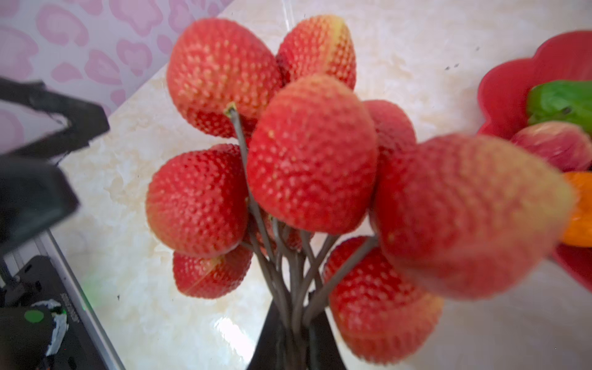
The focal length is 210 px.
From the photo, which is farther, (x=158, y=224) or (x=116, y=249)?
(x=116, y=249)

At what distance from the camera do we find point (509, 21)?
29.1 cm

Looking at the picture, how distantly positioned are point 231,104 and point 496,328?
255mm

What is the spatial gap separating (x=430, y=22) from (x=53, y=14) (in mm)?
594

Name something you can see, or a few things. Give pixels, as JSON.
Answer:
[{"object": "stalks", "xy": [289, 281]}]

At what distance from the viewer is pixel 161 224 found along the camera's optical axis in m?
0.06

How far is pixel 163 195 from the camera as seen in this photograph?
0.06m

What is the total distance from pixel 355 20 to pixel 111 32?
0.45 m

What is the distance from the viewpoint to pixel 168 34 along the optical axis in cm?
45.9

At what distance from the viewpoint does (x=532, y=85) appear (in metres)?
0.21

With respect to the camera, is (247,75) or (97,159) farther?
(97,159)

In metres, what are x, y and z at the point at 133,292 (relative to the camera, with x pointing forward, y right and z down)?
(0.239, -0.185, 0.116)

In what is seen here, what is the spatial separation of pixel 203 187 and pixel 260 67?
0.131 ft

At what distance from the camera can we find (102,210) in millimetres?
293

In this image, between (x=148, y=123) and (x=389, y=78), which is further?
(x=148, y=123)

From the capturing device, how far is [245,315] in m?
0.21

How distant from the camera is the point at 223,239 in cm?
6.7

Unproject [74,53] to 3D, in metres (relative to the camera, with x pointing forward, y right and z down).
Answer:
(0.367, -0.388, -0.217)
